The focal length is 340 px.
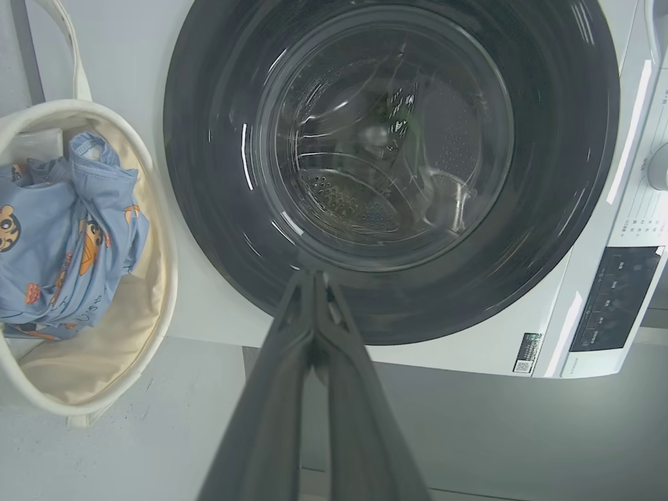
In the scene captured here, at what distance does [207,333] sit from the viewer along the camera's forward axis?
0.541 meters

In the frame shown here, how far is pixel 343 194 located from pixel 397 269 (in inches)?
5.16

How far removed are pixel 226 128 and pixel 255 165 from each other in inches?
2.28

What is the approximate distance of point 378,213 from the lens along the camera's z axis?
487mm

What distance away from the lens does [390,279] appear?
0.480 m

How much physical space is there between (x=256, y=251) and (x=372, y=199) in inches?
7.00

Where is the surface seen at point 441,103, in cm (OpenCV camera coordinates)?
(13.5, -18.4, 43.8)

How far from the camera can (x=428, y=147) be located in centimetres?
45.7

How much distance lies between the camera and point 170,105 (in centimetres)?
40.4

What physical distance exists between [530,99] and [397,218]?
203 mm

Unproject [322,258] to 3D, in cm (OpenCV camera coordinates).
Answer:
(-1.6, 1.3, 49.5)

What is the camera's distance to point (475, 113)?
432 millimetres

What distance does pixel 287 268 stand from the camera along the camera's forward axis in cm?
48.1

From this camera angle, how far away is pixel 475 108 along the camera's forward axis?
430 millimetres

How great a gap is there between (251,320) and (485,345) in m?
0.356

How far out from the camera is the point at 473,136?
44.2 centimetres

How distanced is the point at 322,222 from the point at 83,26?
1.283ft

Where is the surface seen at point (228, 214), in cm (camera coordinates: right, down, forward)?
(-14.2, -4.8, 46.1)
